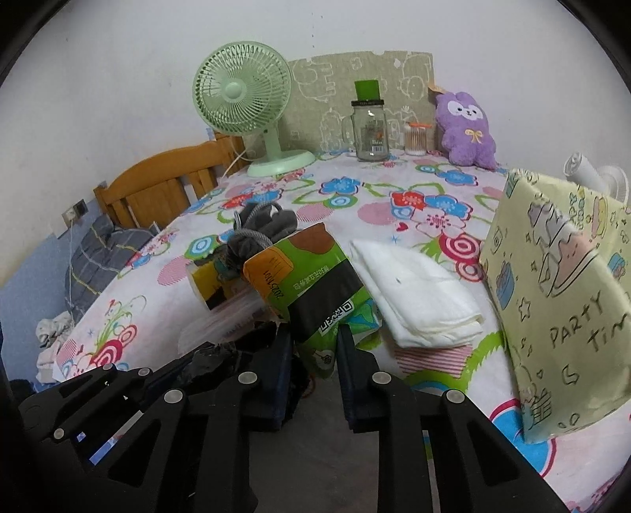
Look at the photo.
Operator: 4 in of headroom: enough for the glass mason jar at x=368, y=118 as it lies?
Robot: No.
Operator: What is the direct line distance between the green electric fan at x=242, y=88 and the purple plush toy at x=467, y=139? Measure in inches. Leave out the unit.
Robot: 18.8
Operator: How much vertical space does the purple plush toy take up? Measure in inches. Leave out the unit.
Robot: 5.9
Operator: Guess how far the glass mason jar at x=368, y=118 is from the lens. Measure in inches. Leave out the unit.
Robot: 16.8
